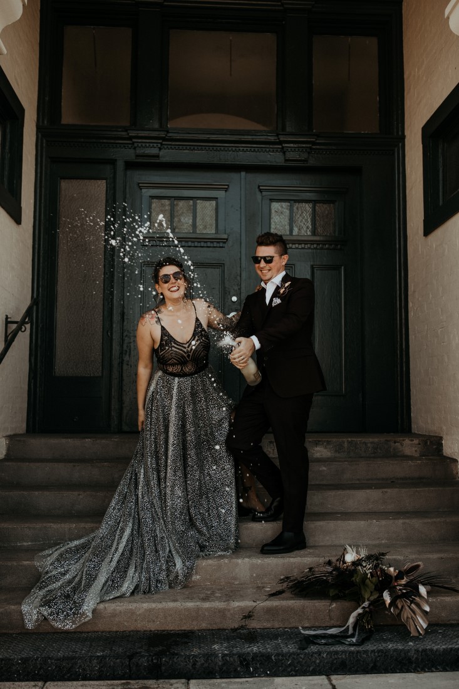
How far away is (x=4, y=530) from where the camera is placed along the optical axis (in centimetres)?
451

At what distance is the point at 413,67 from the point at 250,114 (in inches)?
61.6

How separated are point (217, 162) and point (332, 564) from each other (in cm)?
394

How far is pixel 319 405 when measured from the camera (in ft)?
21.3

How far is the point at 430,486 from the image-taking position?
5043 millimetres

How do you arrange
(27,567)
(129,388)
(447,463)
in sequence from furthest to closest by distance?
(129,388)
(447,463)
(27,567)

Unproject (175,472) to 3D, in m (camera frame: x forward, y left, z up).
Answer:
(4.52, 0.35, -0.84)

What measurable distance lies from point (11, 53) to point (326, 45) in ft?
9.91

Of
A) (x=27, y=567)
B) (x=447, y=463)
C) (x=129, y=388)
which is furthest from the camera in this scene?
(x=129, y=388)

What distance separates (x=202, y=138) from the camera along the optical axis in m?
6.50

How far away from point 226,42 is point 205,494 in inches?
178

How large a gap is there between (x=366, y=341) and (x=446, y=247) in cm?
126

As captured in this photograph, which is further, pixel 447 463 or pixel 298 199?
pixel 298 199

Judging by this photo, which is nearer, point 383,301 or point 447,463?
point 447,463

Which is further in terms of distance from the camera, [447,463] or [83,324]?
[83,324]

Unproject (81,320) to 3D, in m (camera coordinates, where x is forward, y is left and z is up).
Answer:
(6.45, 1.38, 0.22)

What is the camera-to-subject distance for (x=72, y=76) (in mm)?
6645

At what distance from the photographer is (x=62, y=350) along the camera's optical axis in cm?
641

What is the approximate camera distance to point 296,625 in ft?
12.9

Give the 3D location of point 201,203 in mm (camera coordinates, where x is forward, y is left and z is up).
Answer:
(6633, 263, 1350)

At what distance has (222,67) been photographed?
673 cm

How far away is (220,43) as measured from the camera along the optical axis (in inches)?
266

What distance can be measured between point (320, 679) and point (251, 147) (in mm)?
4740
